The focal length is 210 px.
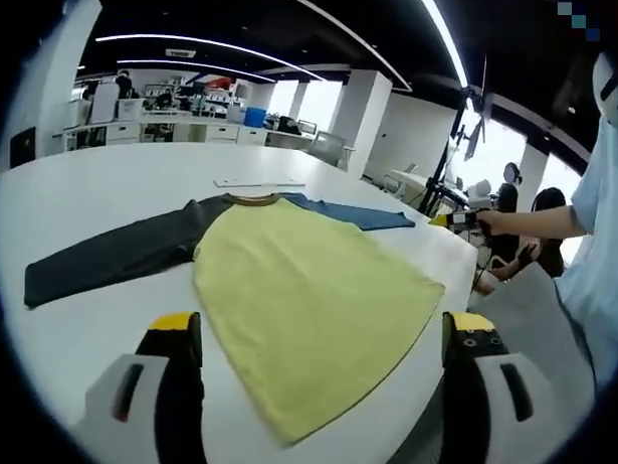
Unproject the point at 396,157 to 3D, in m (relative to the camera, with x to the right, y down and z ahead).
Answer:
(2.035, -1.738, 4.447)

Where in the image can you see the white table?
(98,170)

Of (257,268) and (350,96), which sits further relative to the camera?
(350,96)

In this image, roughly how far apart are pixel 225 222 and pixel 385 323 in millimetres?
300

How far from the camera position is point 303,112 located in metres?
5.344

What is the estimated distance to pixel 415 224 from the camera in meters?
0.632

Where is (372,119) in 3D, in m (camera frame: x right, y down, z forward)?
(1.317, -2.376, 3.885)

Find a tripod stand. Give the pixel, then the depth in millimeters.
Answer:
(470, 151), 1240 millimeters

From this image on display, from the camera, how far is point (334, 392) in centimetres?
15.5

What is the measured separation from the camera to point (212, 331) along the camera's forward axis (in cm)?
18.0

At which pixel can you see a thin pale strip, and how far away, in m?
[257, 181], 0.583 m

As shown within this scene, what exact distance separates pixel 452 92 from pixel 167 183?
16.132 ft

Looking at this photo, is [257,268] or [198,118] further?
[198,118]

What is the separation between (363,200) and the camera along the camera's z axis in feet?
2.285

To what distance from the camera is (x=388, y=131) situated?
4428mm

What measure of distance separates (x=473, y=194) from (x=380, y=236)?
0.907 ft

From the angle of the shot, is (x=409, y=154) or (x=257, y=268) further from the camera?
(x=409, y=154)

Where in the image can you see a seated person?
[539,247]

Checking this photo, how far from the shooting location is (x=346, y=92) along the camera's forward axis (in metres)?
3.837

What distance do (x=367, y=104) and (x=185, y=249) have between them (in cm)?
441.2

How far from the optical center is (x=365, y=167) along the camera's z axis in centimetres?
457.8
